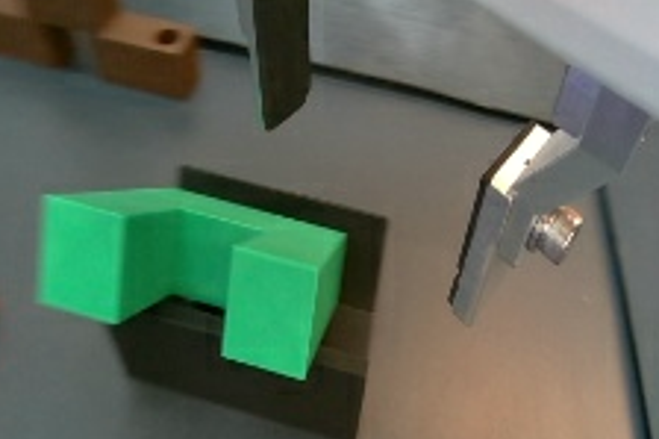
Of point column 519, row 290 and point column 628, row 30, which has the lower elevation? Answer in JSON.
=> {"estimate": "point column 519, row 290"}
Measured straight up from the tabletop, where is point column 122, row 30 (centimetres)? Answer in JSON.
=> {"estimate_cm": 3.0}
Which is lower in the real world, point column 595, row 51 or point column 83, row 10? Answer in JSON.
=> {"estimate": "point column 83, row 10"}
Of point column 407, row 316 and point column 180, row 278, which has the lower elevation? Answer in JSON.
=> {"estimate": "point column 407, row 316"}
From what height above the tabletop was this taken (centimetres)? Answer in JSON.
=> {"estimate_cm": 21.1}
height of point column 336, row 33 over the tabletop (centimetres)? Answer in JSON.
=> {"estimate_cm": 2.1}
